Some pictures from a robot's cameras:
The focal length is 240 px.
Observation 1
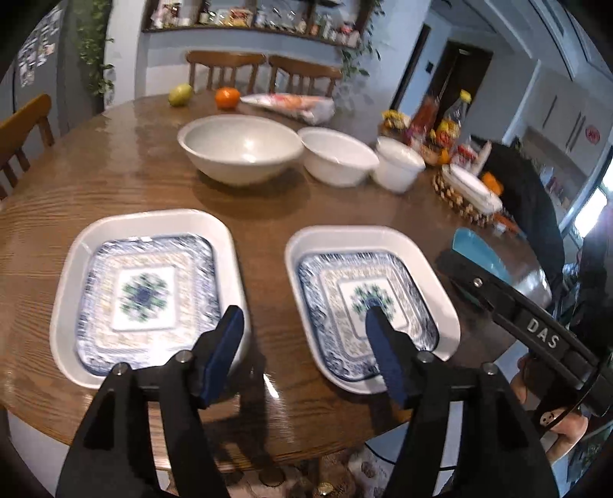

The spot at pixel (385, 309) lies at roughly 19.0 cm from the camera.
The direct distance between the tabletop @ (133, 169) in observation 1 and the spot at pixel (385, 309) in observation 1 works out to 34.1 cm.
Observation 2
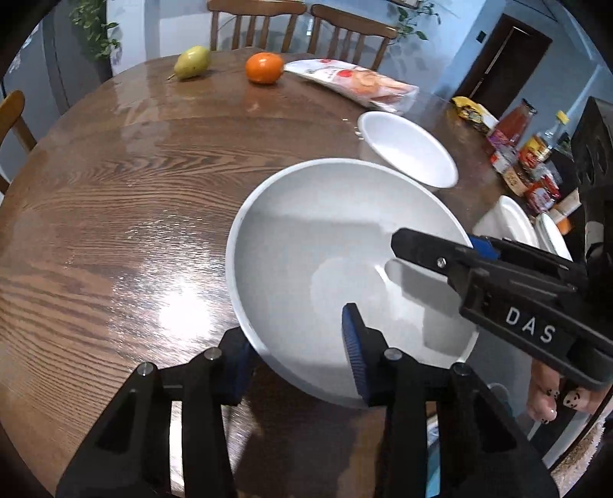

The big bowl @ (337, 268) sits 16.4 cm from the camera.
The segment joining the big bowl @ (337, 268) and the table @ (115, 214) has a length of 19.4 cm.
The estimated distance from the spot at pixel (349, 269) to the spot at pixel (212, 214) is 11.3 cm.
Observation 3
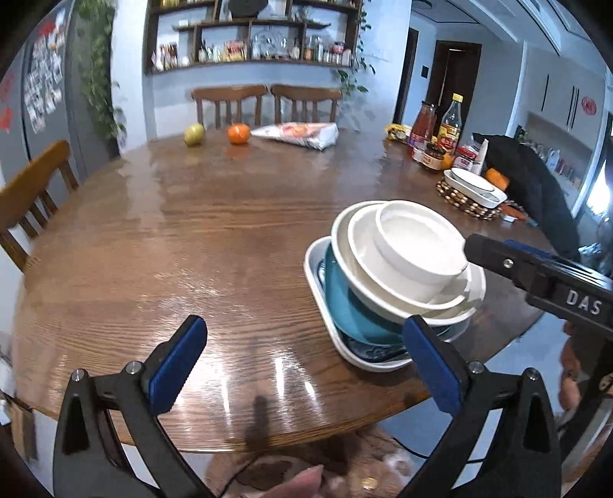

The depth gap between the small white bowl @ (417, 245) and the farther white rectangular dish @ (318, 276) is 3.8 cm.
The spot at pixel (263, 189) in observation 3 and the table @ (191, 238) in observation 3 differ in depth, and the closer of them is the table @ (191, 238) in observation 3.
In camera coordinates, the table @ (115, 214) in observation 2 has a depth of 15.2 cm.
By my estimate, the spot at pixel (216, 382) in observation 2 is 6.7 cm from the camera.
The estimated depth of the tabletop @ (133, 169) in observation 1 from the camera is 23.7 cm.
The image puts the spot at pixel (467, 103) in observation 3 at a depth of 208.3 cm.
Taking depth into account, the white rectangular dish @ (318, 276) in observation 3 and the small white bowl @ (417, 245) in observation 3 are 9.6 cm apart.
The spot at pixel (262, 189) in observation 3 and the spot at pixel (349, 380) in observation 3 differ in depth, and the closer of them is the spot at pixel (349, 380) in observation 3.
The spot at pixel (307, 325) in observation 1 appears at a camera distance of 14.9 cm.
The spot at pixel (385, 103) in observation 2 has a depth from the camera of 28.0 cm.
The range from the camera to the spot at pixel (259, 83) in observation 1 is 115.4 cm.
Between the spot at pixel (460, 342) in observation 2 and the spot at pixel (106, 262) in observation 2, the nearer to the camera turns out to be the spot at pixel (460, 342) in observation 2.
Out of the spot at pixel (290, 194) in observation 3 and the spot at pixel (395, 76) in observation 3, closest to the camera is the spot at pixel (290, 194) in observation 3.
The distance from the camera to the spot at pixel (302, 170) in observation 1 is 31.9 cm.
